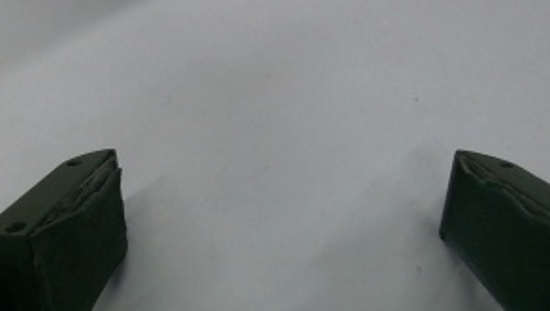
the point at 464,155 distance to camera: 0.087 m
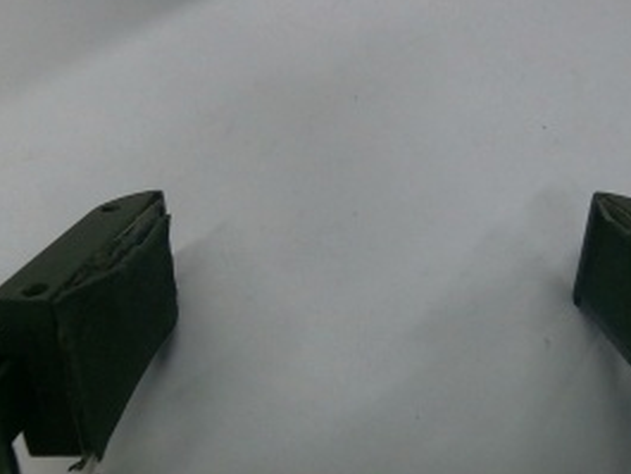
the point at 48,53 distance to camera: 0.132 m
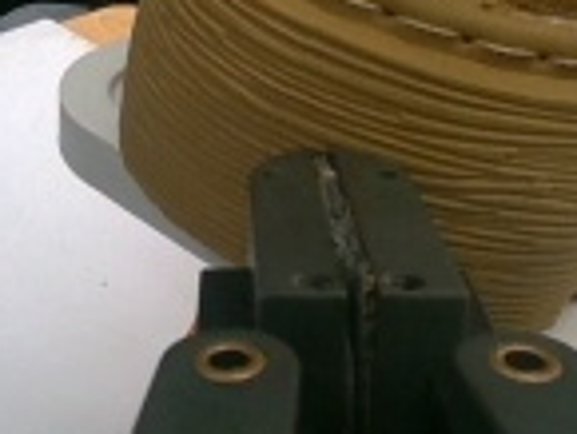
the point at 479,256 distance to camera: 0.104 m
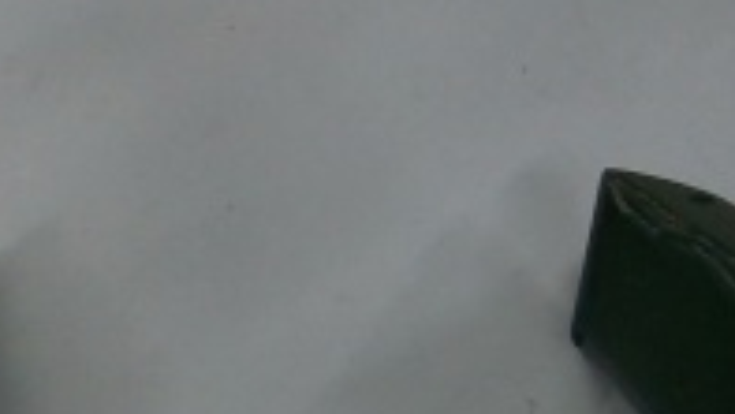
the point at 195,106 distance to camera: 0.117 m
